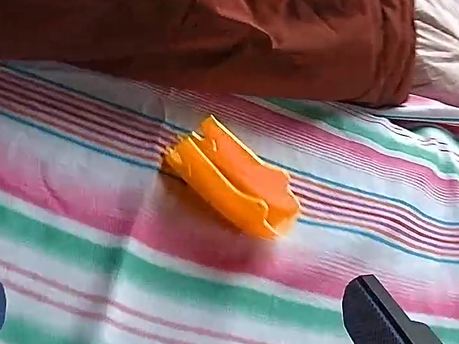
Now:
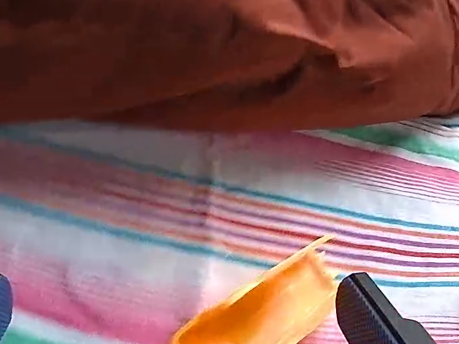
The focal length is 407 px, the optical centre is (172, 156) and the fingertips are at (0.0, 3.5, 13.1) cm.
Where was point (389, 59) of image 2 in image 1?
[315, 48]
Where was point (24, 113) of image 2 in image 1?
[29, 53]
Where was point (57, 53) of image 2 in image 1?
[61, 12]
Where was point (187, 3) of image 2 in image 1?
out of view
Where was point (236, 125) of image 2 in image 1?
[185, 82]
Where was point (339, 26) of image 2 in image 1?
[279, 18]
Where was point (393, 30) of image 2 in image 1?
[325, 26]
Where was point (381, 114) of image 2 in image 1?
[304, 91]
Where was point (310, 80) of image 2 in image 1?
[247, 56]
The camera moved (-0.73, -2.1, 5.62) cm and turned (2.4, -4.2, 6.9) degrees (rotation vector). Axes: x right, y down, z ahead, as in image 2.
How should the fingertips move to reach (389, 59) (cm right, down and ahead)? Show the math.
Match in image 1: (315, 48)
Lens distortion: too large to triangulate
Depth by eye ≈ 16.6 cm
Right of the camera ≈ 10.1 cm
Down from the camera ≈ -4.6 cm
Offset = (right, down, depth) - fingertips = (10.1, -4.6, 16.6) - (0.0, 3.5, 13.1) = (10.1, -8.1, 3.5) cm
Would closing now pinch that exact spot? no
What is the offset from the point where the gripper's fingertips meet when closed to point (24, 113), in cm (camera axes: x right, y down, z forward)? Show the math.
Match in image 1: (29, 53)
Lens distortion: too large to triangulate
Depth by eye ≈ 16.2 cm
Right of the camera ≈ -6.2 cm
Down from the camera ≈ -1.8 cm
Offset = (right, down, depth) - fingertips = (-6.2, -1.8, 16.2) - (0.0, 3.5, 13.1) = (-6.2, -5.3, 3.1) cm
Would closing now pinch that exact spot? no
